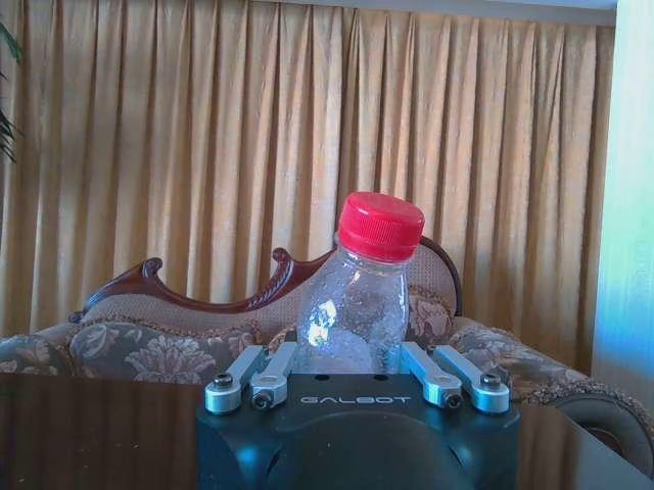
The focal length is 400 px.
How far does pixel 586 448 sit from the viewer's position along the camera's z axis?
470 mm

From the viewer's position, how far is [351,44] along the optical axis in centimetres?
228.8

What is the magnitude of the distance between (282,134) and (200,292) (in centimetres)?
102.2

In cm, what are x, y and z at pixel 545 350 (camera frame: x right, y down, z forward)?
(130.3, 60.9, 232.9)

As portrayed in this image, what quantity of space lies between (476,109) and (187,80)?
168.0 centimetres

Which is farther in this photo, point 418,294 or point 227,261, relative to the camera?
point 227,261

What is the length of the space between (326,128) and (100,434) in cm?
204.9

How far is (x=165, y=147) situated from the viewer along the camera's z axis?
2272 mm

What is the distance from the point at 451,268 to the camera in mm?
1763

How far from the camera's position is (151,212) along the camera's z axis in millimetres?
2291

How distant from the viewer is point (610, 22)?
2.270m

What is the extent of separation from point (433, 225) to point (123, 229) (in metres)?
1.796

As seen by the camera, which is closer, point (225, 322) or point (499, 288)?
point (225, 322)

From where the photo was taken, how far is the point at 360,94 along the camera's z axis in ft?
7.549

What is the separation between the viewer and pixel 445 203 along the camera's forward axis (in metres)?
2.343

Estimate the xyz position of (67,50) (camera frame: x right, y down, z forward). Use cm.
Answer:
(-144.6, -111.7, 224.4)

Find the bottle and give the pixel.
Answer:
(358, 307)

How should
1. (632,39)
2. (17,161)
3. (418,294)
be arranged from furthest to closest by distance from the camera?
(17,161)
(632,39)
(418,294)
